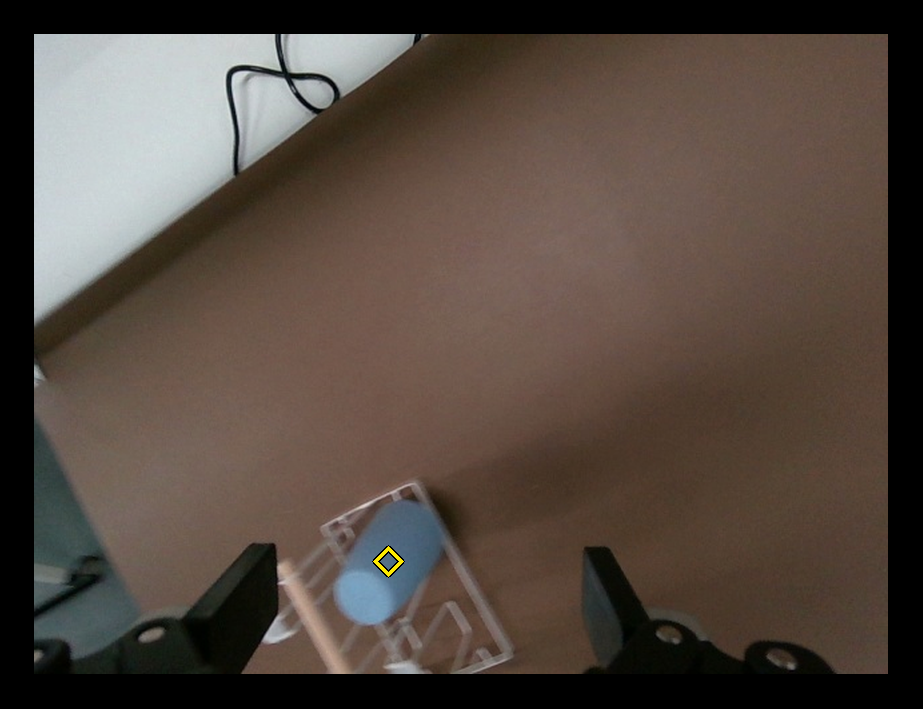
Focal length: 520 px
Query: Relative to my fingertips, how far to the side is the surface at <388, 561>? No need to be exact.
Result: 0.06m to the left
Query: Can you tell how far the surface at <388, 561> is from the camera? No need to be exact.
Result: around 0.46m
